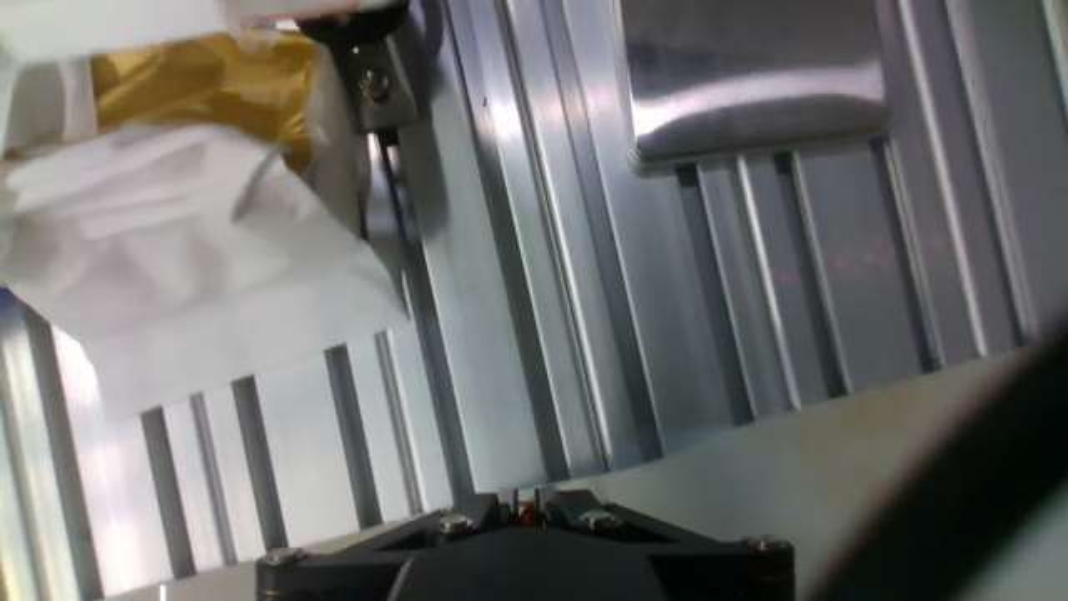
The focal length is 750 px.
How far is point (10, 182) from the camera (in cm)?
25.5
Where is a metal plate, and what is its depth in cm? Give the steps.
Position in the image: (755, 74)
Endpoints: (623, 84), (880, 55)
Apparent span = √((880 - 623)² + (84 - 55)²) = 259 px
Actual span ≈ 10.0 cm
Depth = focal length · actual span / apparent span = 750 · 10.0 / 259 = 29.0 cm
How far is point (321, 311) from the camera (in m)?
0.31
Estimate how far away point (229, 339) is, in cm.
30.8
